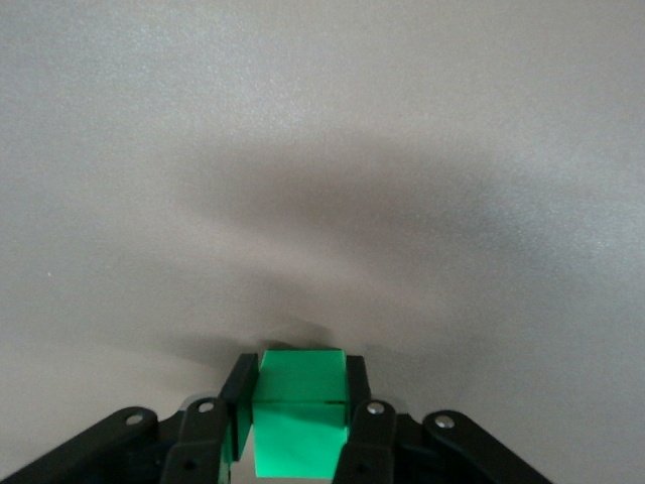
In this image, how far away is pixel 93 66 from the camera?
13.7 centimetres

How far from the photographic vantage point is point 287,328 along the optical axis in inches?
6.39

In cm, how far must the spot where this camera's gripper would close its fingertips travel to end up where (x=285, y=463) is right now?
3.1

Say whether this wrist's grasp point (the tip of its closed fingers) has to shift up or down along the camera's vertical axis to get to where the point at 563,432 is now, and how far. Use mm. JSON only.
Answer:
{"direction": "down", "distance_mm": 21}

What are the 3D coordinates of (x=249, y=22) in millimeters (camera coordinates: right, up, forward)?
(-26, 76, 133)

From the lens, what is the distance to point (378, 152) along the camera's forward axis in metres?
0.143

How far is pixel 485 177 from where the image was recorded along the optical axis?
14.5 cm

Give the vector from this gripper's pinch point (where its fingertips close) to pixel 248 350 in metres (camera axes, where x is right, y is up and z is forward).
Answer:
(-0.022, 0.018, 0.001)

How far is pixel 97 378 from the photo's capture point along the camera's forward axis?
6.70 inches

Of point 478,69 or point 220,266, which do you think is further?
point 220,266

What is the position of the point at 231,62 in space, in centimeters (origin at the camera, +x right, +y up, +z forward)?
(-3.3, 6.4, 13.6)

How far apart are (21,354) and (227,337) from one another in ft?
0.298

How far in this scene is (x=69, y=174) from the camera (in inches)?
5.80

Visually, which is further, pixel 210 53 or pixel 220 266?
pixel 220 266

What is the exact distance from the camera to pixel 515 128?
140mm

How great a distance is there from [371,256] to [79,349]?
131 mm

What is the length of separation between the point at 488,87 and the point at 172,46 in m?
0.111

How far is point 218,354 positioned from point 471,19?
0.159 metres

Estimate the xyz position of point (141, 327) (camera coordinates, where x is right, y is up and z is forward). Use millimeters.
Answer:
(-77, -34, 163)

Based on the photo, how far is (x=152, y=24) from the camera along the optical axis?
133 mm

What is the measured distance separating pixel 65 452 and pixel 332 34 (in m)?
0.145

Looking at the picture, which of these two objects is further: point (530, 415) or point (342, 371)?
point (530, 415)

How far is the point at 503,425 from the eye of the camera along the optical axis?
17.3 cm

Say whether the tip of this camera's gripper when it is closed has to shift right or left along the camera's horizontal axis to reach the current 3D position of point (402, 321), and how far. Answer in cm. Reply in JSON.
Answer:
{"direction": "right", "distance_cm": 4.2}

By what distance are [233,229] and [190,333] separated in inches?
1.94
